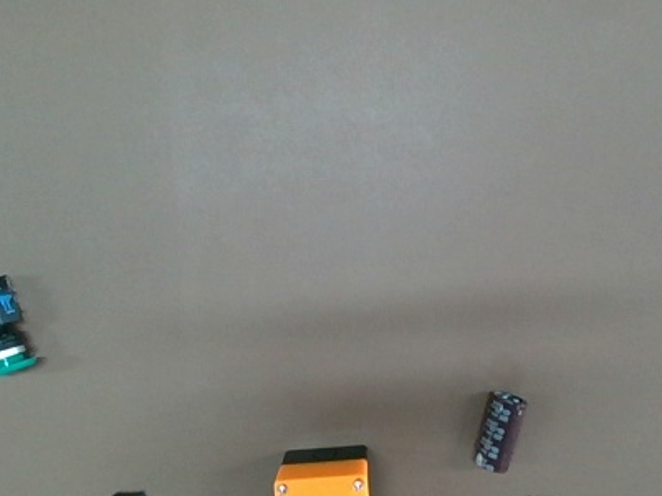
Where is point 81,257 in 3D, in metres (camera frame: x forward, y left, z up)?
(0.546, 0.204, -0.008)

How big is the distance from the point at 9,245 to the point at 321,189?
26.2 centimetres

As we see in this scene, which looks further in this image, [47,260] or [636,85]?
[47,260]

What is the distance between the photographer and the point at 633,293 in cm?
52.0

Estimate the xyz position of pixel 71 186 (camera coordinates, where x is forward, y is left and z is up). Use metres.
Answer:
(0.543, 0.210, 0.050)

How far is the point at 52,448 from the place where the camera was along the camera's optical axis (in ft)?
1.839

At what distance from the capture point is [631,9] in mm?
504

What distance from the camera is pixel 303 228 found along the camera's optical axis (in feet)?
1.750

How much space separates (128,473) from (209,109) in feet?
1.041

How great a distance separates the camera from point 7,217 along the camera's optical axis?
21.57 inches

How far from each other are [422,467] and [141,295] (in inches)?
11.03

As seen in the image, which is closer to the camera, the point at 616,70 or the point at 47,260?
the point at 616,70

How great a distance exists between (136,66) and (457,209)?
282mm

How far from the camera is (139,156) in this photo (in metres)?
0.537

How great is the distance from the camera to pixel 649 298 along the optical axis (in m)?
0.519

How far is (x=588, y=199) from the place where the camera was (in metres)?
0.517

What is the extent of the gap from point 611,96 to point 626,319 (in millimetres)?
186

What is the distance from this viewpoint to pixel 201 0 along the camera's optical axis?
1.724ft

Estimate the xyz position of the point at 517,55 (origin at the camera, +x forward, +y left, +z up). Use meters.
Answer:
(0.512, -0.150, 0.155)

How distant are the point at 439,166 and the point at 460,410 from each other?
208mm
